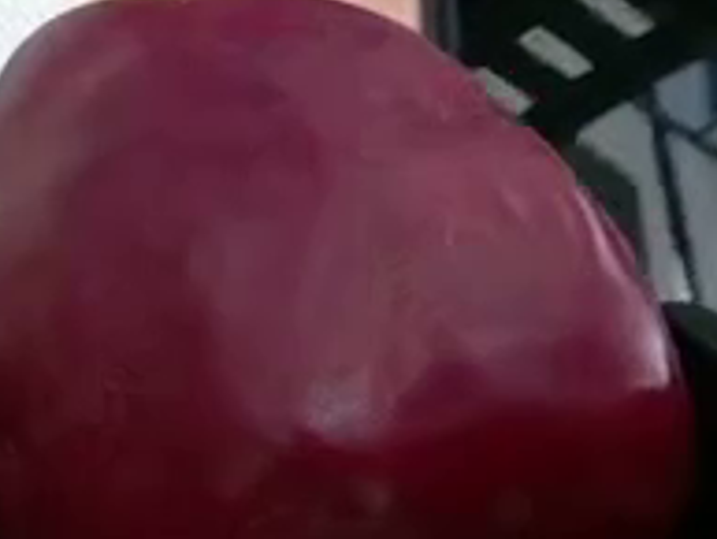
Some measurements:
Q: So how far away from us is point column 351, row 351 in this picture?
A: 3.2 in from the camera.
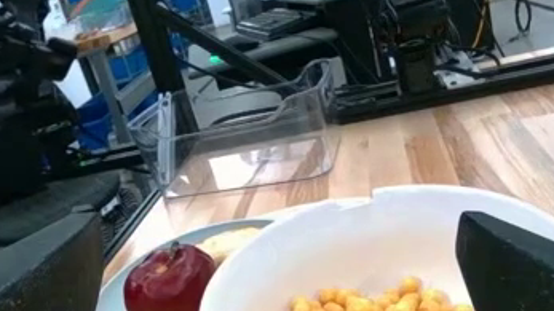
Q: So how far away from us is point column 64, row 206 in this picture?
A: 60.0 in from the camera.
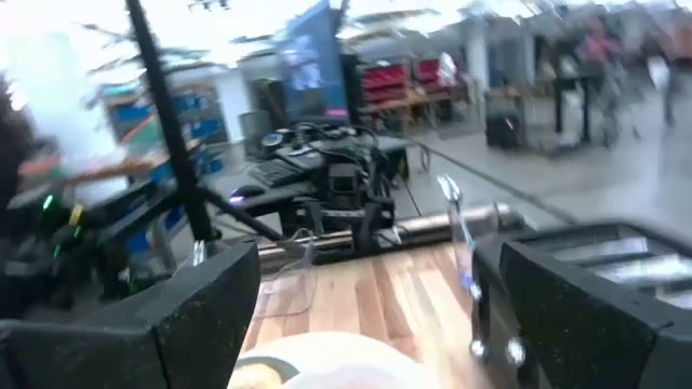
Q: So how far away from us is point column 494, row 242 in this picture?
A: 18.5 in from the camera.
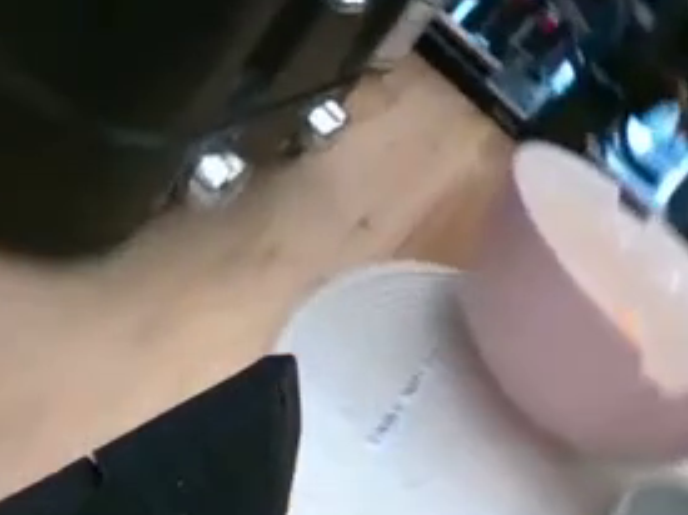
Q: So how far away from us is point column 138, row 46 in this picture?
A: 9.8 in from the camera.
